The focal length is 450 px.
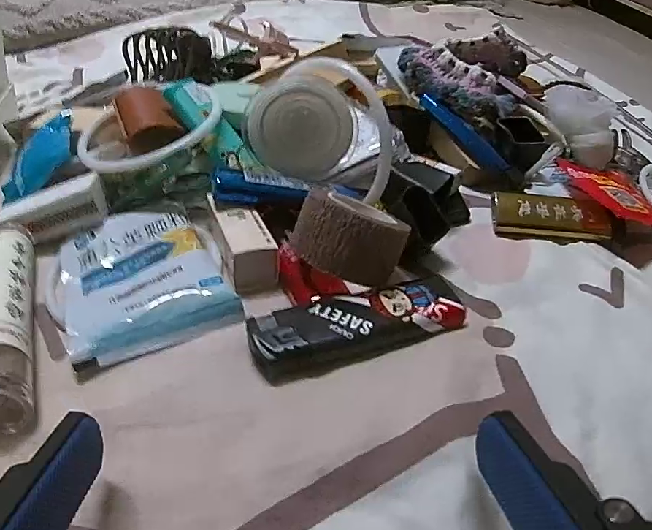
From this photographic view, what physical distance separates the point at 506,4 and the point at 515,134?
0.939m

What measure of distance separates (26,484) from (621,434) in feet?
0.571

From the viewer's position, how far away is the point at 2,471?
10.5 centimetres

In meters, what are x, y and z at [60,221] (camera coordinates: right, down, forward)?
(-0.125, -0.022, 0.187)

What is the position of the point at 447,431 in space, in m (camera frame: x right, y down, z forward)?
(0.039, 0.052, 0.131)

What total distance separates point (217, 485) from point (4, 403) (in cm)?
7.6

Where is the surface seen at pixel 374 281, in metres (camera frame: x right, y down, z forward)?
(0.018, 0.006, 0.167)

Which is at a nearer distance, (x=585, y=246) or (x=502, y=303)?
(x=502, y=303)

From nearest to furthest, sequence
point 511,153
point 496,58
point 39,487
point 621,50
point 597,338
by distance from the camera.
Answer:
point 39,487
point 597,338
point 511,153
point 496,58
point 621,50

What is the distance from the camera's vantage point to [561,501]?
0.229 feet

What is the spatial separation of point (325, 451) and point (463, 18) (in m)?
0.636

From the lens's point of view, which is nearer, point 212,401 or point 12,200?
point 212,401

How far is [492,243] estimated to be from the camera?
0.211 metres

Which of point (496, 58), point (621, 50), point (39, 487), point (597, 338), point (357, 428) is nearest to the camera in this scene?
point (39, 487)

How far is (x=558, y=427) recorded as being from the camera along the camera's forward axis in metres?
0.130

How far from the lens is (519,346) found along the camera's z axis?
0.160 meters

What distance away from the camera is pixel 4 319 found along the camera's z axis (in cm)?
13.1

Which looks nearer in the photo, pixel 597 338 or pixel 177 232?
pixel 597 338

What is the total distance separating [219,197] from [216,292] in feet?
0.163

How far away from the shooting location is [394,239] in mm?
163

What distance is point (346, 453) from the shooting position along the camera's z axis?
0.125 metres

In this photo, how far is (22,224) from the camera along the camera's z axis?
0.183 m

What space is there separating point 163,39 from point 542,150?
0.934 ft
